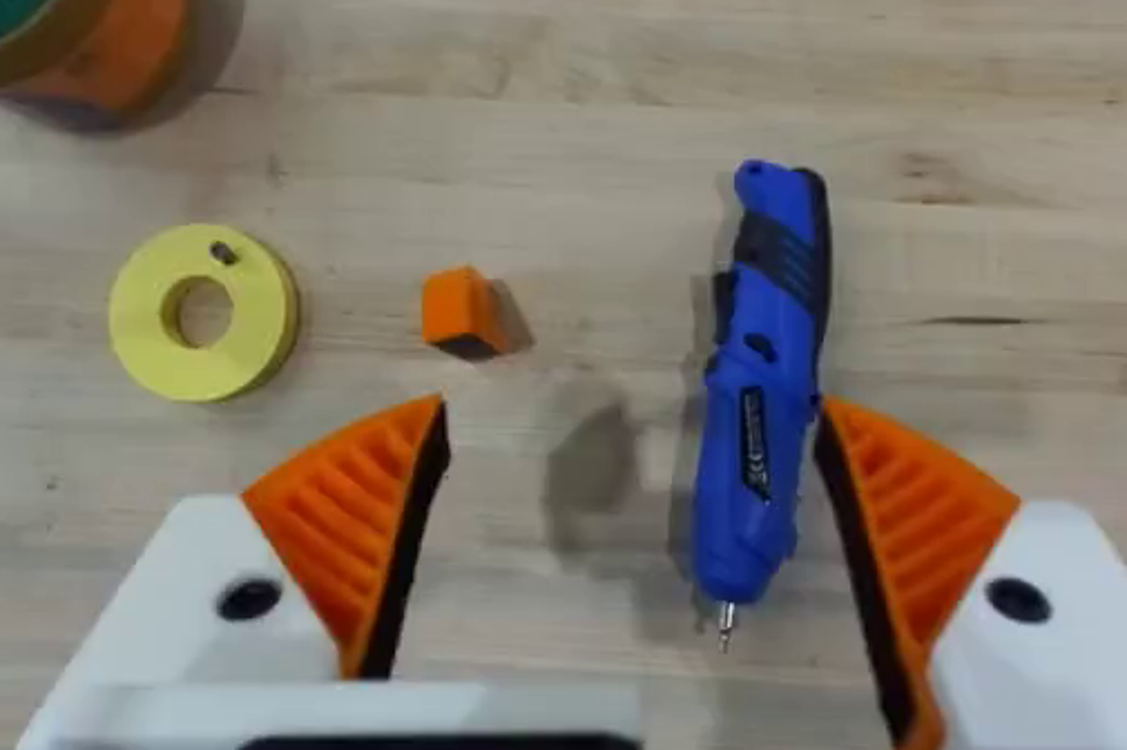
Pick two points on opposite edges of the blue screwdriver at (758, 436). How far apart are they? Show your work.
Physical size ≈ 20.5 cm
Edges: (744, 603), (781, 167)
Apparent size = √((781 − 744)² + (603 − 167)²) = 438 px
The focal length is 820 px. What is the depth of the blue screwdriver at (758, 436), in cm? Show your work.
Distance = focal length × physical size ÷ apparent size = 820 × 20.5 ÷ 438 = 38.4 cm
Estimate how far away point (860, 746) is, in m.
0.405
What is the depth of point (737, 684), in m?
0.407
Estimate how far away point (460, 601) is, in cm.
41.2
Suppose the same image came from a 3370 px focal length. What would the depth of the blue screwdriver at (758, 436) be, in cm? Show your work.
Distance = focal length × physical size ÷ apparent size = 3370 × 20.5 ÷ 438 = 157.7 cm
